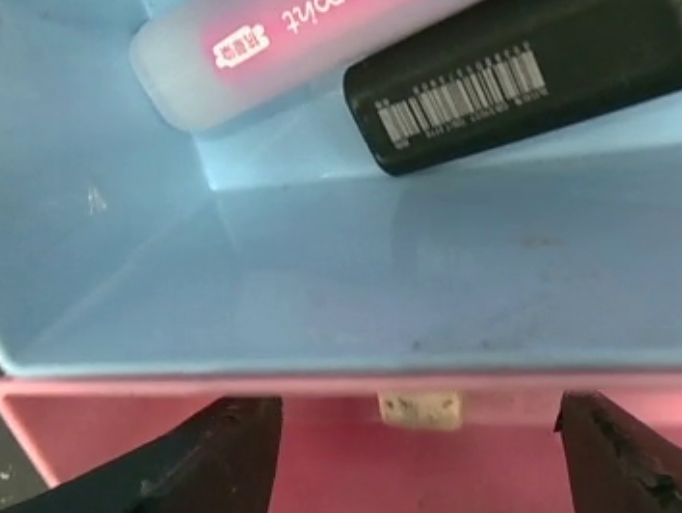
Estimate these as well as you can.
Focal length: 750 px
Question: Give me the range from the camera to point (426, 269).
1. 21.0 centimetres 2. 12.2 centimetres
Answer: 2.

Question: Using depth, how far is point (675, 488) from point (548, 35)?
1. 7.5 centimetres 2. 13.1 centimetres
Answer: 1.

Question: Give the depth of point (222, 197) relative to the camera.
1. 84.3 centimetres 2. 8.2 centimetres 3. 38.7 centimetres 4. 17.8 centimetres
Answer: 4.

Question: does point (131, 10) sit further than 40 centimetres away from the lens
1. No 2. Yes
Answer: 1.

